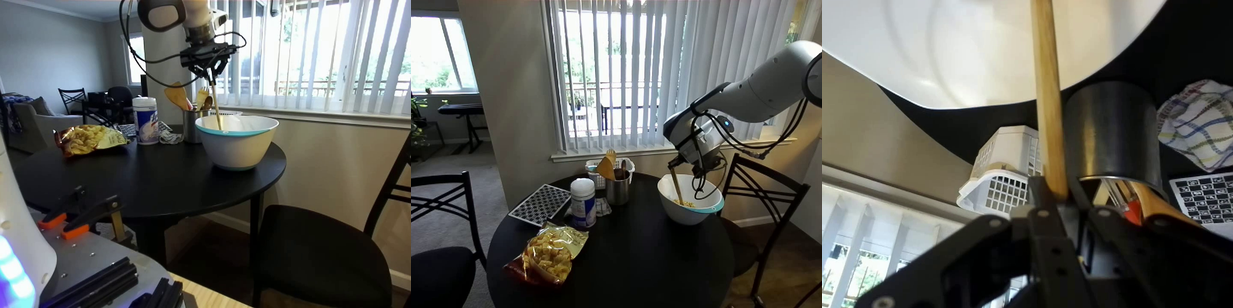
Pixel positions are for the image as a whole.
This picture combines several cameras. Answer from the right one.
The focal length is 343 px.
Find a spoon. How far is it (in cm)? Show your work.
Pixel: (1047, 85)
Endpoints: (1036, 100), (1060, 98)
Size in the image = sqrt((1060 - 1036)^2 + (100 - 98)^2) = 24 px
Real size: about 1.1 cm
Depth = focal length * real size / size in the image = 343 * 1.1 / 24 = 15.7 cm
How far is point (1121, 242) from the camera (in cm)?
10.3
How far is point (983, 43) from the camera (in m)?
0.332
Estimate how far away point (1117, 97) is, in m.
0.450
